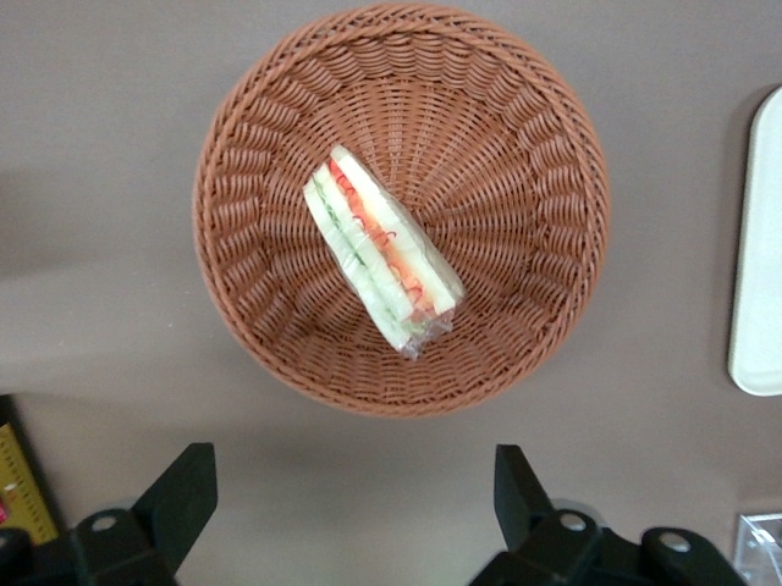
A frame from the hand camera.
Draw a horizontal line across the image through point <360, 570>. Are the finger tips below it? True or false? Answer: False.
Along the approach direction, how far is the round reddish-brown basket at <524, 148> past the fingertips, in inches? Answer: 8.3 inches.
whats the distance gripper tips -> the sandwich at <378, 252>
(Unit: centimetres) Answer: 15.5 centimetres.
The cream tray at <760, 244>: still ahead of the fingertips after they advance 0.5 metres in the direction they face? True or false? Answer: False.
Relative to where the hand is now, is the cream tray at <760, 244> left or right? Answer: Right.
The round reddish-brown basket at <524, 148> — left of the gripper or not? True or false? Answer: False.
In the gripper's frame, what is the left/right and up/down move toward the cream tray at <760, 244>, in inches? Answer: 12.4 inches right, 2.3 inches up.
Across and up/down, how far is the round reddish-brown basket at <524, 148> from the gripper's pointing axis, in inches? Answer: 4.3 inches right, 5.2 inches up.
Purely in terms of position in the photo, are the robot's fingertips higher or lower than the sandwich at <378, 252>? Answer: Lower.
